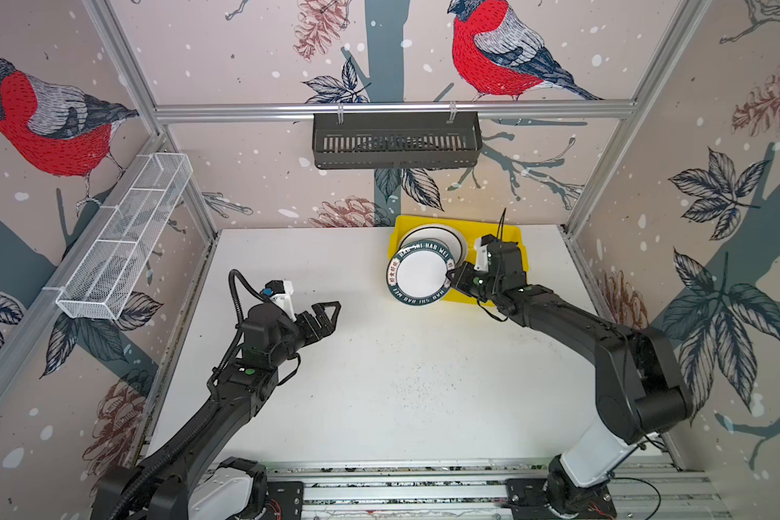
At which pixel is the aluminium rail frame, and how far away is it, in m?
(409, 496), 0.756 m
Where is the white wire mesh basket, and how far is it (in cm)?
(106, 275), 73.3 cm
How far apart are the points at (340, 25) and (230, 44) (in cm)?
24.6
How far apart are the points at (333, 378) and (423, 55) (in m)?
0.805
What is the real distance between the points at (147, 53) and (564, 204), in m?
1.237
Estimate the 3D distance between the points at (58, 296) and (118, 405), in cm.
32.6
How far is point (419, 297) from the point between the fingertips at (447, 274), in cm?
9.2
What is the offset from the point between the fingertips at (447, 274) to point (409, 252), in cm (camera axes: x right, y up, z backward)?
-8.8, 5.6, -6.6
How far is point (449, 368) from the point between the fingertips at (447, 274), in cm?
23.4
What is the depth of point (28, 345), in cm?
58.1
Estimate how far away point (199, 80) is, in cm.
92.8
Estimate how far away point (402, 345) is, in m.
0.980
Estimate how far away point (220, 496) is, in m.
0.557
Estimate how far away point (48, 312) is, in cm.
62.3
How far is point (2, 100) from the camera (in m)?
0.603
